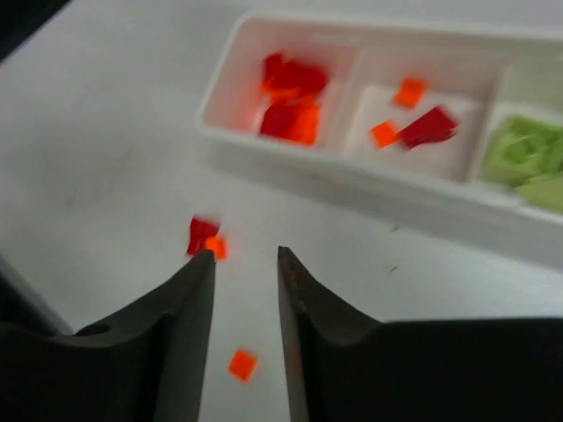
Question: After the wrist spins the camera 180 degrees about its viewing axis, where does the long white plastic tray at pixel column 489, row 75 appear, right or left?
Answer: left

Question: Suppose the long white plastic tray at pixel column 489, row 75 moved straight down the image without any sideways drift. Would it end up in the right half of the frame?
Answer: yes

